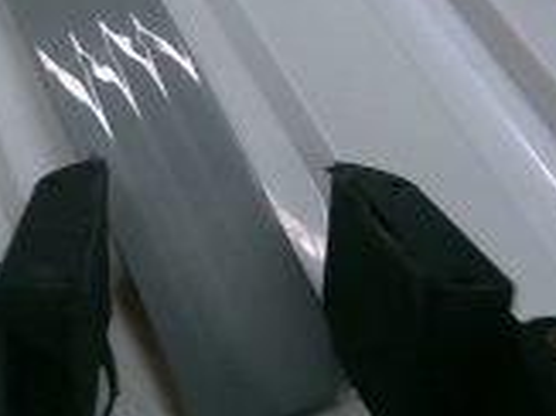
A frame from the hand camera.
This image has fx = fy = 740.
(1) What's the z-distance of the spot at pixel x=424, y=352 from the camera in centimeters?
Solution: It's 8.0 centimeters away.
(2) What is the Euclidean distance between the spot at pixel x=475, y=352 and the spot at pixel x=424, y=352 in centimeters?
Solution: Around 0.5 centimeters, point to point.
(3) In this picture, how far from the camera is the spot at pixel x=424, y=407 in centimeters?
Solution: 8.2 centimeters from the camera.
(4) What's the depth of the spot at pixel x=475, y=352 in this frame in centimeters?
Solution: 8.1 centimeters from the camera.
